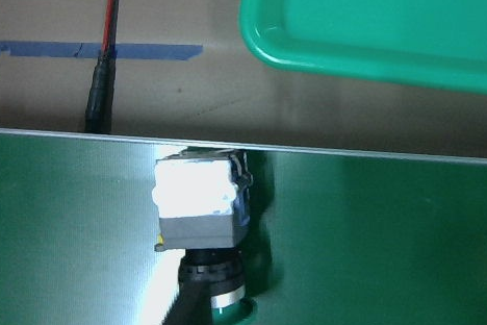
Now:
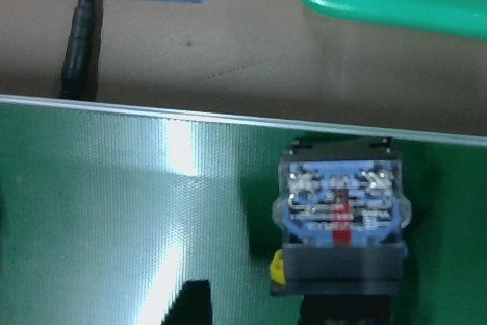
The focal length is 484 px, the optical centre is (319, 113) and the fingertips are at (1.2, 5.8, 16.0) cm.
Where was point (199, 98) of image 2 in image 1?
[188, 130]
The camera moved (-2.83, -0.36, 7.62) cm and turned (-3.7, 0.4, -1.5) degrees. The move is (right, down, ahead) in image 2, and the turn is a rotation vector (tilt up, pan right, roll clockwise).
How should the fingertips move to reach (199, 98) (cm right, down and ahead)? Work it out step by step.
Match in image 1: (188, 130)
Lens distortion: small, but the shift is too small to rely on once the turn is undone
Depth ≈ 22.8 cm
Right of the camera = (x − centre x) × depth / focal length = (199 − 319) × 22.8 / 484 = -5.7 cm
Down from the camera = (y − centre y) × depth / focal length = (98 − 113) × 22.8 / 484 = -0.7 cm
From the fingertips = (right, down, depth) − fingertips = (-5.7, -0.7, 22.8) − (1.2, 5.8, 16.0) = (-6.9, -6.5, 6.8) cm
Between the fingers? no
